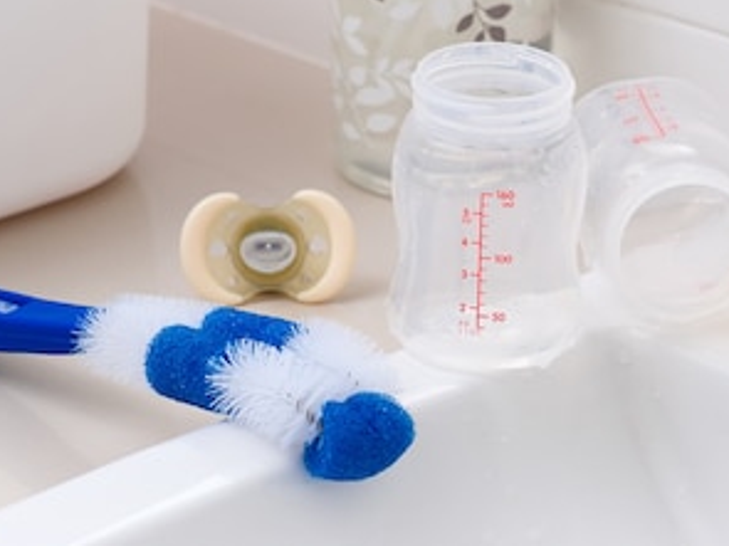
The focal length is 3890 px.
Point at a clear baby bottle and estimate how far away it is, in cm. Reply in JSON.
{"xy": [488, 208], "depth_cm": 123.0}
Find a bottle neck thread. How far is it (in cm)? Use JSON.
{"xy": [493, 92], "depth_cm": 123.5}
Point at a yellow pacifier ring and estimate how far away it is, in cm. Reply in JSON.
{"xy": [268, 248], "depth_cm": 132.0}
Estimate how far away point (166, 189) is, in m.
1.41
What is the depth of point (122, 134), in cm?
139.6
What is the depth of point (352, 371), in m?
1.18
